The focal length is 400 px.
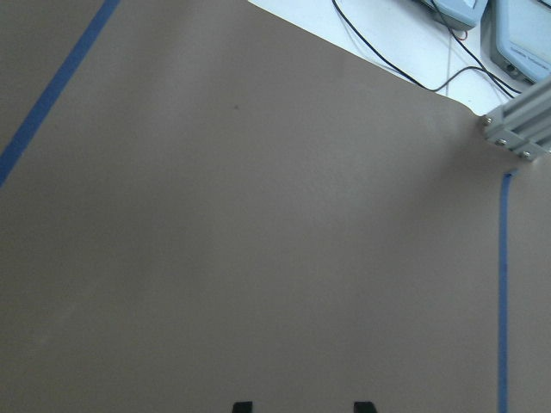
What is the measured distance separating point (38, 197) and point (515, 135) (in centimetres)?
41.7

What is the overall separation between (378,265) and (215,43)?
228 mm

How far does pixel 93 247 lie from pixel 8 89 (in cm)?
12.1

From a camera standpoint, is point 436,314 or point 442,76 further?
point 442,76

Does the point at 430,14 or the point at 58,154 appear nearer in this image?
the point at 58,154

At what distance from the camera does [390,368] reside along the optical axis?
291 millimetres

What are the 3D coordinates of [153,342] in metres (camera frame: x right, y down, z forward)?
(-0.074, 0.081, 0.242)

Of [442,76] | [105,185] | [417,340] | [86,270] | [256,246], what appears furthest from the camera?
[442,76]

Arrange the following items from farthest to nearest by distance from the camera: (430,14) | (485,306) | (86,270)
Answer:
(430,14), (485,306), (86,270)

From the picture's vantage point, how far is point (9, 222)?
0.776ft

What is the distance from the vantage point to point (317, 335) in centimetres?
28.0

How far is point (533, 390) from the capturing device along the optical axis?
33.1 centimetres

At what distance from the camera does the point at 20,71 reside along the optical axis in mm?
270

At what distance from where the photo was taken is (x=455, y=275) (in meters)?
0.34

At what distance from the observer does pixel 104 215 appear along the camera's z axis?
257 millimetres

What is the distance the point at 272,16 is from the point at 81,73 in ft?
0.59

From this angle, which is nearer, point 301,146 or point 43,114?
point 43,114

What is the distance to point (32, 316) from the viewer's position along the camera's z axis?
8.84 inches

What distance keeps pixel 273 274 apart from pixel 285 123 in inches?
5.07

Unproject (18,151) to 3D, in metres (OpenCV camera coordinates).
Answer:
(-0.163, -0.036, 0.252)

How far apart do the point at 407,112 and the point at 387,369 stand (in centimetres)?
23.9

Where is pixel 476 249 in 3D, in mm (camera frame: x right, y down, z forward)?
(181, 36, 362)

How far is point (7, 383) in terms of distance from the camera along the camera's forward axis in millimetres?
210
